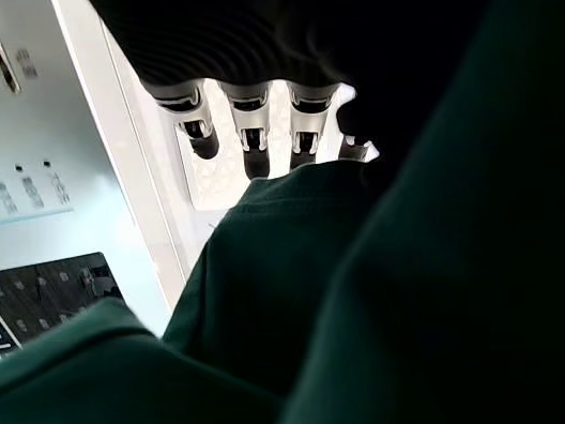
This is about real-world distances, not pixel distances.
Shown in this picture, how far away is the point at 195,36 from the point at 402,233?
0.069m

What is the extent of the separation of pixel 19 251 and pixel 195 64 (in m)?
0.221

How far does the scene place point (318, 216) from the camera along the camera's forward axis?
0.319 ft

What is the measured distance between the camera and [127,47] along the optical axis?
0.089 metres

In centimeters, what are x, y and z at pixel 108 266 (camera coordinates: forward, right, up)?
(24.6, -12.6, -4.0)

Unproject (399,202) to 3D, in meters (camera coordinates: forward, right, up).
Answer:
(0.066, 0.023, 0.002)

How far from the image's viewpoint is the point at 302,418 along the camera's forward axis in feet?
0.215

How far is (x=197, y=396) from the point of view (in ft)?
0.256

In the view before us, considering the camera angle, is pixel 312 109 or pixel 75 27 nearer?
pixel 312 109

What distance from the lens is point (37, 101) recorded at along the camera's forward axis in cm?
19.5

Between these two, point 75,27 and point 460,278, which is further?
point 75,27

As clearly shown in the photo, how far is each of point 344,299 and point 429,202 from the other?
2.5 cm

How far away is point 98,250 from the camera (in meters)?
0.240

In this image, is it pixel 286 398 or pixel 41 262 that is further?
pixel 41 262

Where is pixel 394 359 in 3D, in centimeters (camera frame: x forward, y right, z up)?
(6.2, 2.1, -2.8)

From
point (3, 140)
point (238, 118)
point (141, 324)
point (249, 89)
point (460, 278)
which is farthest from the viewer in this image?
point (3, 140)

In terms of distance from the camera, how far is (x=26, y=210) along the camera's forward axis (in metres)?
0.223

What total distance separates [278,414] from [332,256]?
39 mm

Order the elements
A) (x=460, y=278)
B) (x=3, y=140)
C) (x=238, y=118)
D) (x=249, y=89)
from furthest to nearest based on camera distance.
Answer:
(x=3, y=140)
(x=238, y=118)
(x=249, y=89)
(x=460, y=278)

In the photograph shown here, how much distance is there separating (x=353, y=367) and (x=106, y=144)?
202 mm

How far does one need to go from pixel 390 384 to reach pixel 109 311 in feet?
0.219

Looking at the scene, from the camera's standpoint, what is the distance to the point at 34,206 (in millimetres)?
222

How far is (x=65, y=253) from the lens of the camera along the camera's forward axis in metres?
0.238
